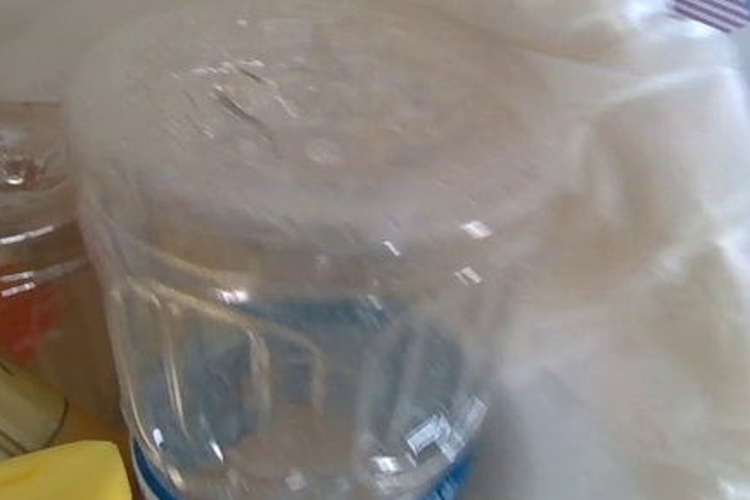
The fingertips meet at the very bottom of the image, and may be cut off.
Does aligning the hand with the blue-labelled bottle at (x=287, y=438) involve moving right? Yes or no?
Answer:
No.
Quick check: fingertips to the blue-labelled bottle at (x=287, y=438), along the approach axis, how far? Answer in cm.
Answer:
1.1 cm.
